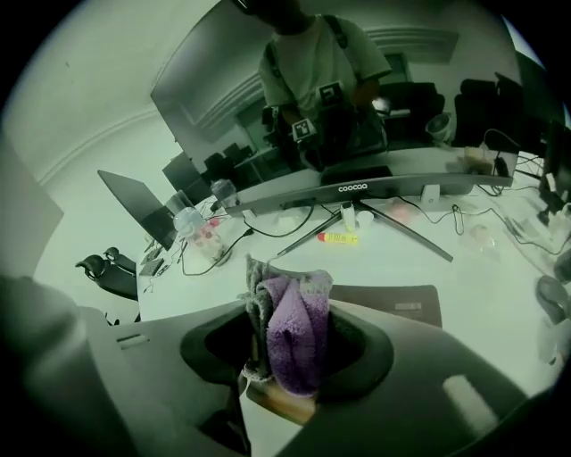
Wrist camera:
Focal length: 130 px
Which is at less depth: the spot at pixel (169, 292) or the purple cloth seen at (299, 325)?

the purple cloth seen at (299, 325)

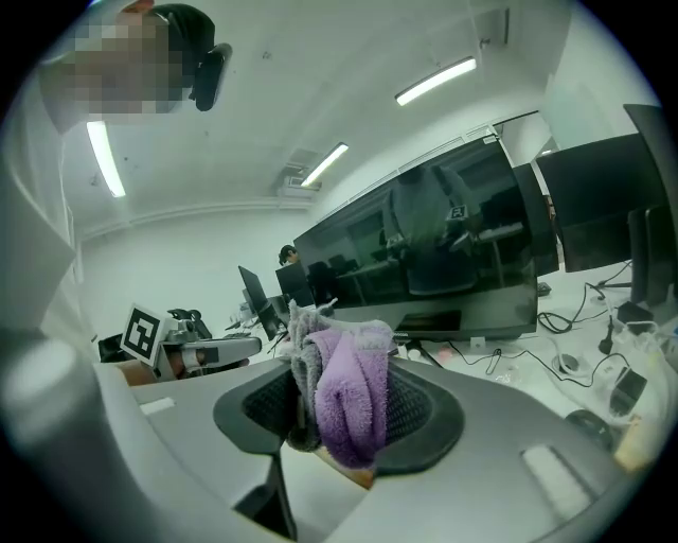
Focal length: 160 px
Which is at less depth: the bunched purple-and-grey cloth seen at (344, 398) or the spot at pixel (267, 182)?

the bunched purple-and-grey cloth seen at (344, 398)

